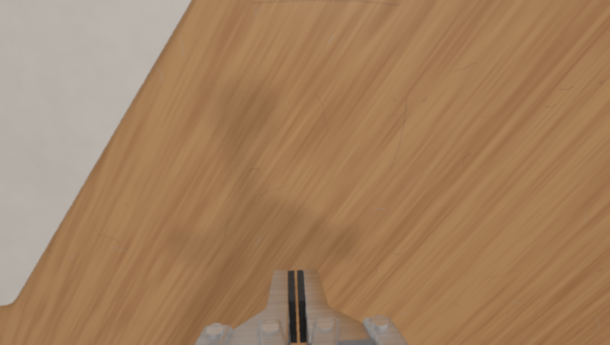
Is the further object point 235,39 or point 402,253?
point 402,253

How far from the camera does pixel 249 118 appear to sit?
0.243m

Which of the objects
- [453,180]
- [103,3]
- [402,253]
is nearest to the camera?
[103,3]

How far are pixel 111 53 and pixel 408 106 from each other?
174 millimetres

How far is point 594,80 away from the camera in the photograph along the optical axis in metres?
0.234

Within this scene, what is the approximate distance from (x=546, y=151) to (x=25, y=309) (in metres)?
0.388

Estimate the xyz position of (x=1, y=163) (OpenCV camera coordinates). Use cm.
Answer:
(-19.1, -0.6, 25.3)

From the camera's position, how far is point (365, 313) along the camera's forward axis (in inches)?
12.15

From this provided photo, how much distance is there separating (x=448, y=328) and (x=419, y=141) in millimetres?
162

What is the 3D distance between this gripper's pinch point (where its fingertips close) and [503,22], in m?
0.185

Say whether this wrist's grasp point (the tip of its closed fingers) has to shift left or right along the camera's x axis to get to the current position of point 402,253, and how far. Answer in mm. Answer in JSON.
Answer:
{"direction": "right", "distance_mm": 72}

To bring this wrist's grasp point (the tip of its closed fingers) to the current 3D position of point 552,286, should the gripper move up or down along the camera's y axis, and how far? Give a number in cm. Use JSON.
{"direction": "down", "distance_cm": 4.3}

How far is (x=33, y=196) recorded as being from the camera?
26.3cm

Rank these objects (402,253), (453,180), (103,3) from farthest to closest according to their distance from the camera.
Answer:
(402,253) > (453,180) > (103,3)

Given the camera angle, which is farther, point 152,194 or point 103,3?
point 152,194

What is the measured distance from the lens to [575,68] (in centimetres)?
23.1

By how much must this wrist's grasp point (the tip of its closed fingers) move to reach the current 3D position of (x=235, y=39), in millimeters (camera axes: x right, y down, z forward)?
(-36, -116, 82)

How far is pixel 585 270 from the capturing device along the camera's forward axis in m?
0.292

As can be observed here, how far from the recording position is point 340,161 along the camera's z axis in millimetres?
255

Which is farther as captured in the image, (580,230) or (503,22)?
(580,230)

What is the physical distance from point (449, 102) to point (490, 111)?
0.027m

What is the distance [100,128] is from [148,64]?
5.2cm

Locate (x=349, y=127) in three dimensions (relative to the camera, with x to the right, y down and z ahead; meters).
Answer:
(0.027, -0.028, 0.246)

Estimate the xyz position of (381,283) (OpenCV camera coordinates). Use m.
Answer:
(0.057, 0.082, 0.296)

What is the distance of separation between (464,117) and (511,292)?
14.7 centimetres

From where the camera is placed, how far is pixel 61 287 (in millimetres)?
297

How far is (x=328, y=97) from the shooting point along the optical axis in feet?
0.780
